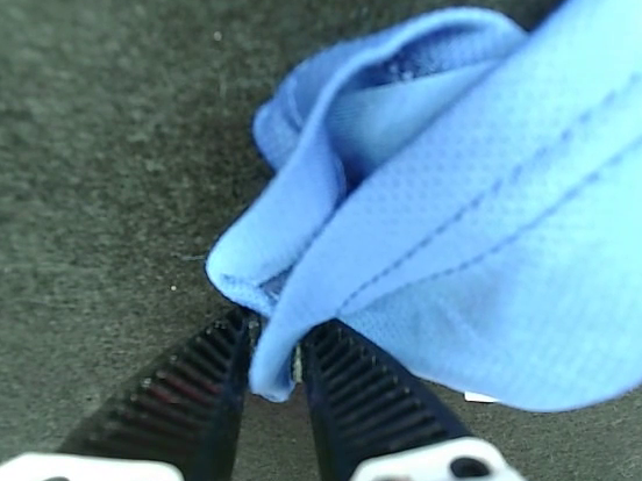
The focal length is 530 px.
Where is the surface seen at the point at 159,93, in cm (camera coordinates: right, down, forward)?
(-2.8, -2.6, 9.3)

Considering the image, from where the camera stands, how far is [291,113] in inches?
3.59

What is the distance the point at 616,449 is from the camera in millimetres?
193

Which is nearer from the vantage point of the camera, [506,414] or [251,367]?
[251,367]

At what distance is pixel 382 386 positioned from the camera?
96mm

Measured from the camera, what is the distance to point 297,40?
89 mm

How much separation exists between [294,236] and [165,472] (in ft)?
0.15

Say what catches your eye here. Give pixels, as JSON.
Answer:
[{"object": "blue shirt", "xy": [486, 249]}]

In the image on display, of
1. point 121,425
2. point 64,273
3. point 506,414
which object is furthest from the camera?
point 506,414

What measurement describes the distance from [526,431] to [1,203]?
0.548ft

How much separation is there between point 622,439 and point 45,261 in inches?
7.60

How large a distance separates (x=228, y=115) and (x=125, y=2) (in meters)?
0.02

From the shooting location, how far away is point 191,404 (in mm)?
92

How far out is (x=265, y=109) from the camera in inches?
3.72

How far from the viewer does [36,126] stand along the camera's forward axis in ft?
0.31

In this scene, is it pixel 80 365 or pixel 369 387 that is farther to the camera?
pixel 80 365

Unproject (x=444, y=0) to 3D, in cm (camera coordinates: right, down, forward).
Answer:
(2.1, -4.0, 8.8)

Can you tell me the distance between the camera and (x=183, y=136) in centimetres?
9.9
